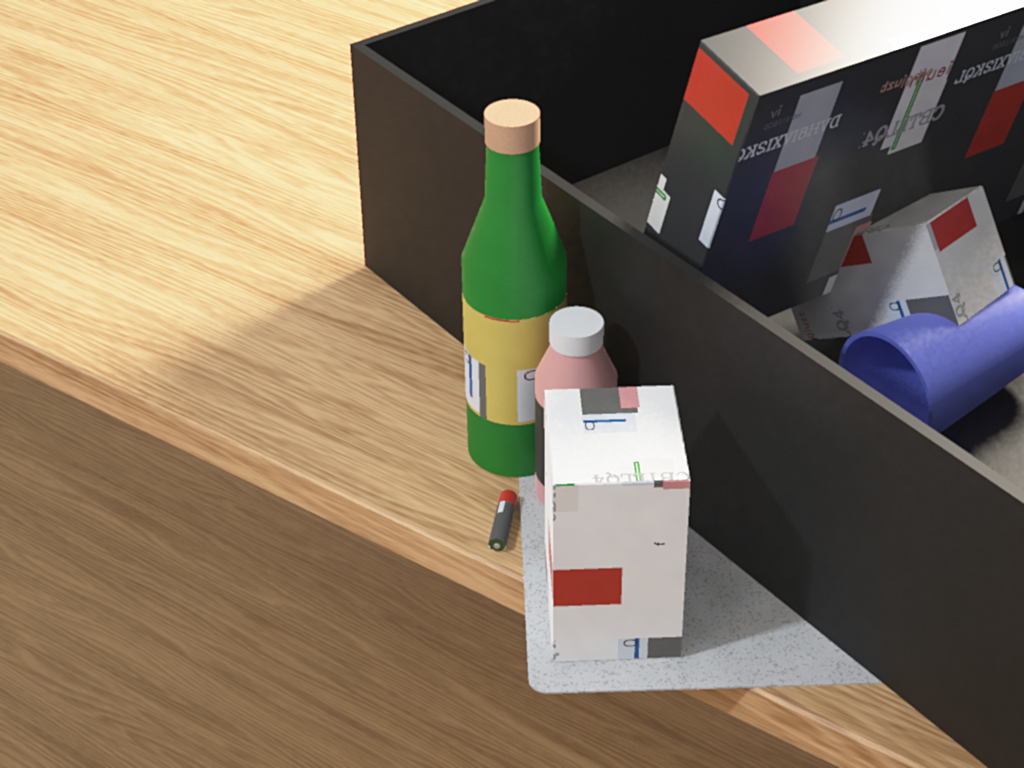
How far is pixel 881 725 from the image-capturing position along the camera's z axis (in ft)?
3.406

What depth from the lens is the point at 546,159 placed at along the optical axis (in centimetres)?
143.3

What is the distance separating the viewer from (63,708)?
2137 mm

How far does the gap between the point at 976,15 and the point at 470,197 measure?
12.50 inches

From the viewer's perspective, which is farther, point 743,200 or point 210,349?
point 210,349

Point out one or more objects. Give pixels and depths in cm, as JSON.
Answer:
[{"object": "battery", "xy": [502, 520], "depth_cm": 115.5}]

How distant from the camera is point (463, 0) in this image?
1712 millimetres

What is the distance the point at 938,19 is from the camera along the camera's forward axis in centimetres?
112.2

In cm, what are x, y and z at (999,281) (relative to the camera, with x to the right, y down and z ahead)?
(29.6, -6.2, 121.7)

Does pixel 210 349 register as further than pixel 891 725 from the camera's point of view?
Yes

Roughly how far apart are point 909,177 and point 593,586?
34.5 centimetres

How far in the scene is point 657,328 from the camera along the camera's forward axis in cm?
111.2

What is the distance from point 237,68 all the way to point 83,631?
84.8cm

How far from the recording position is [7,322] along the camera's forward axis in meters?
1.338

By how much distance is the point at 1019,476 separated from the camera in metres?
1.191

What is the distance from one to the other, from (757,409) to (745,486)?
0.056 metres

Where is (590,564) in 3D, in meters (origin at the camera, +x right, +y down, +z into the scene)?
(0.040, 0.093, 1.034)

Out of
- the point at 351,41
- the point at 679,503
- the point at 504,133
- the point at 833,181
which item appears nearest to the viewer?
the point at 679,503
